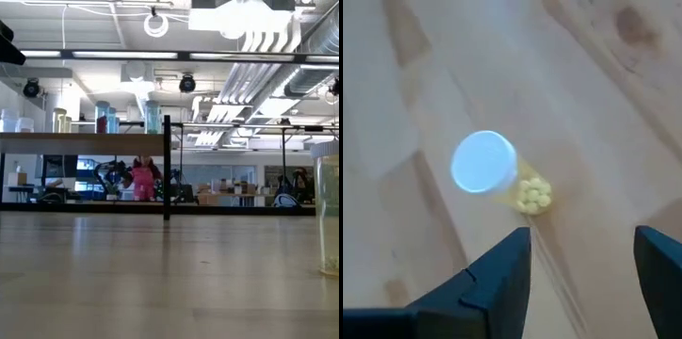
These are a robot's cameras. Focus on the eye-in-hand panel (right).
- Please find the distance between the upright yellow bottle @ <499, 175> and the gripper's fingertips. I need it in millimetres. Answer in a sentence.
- The gap between the jaw tips and the upright yellow bottle @ <499, 175> is about 42 millimetres.
